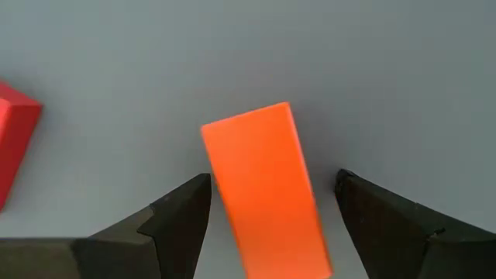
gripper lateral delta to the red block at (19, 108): Left: 4 inches
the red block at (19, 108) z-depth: 4 inches
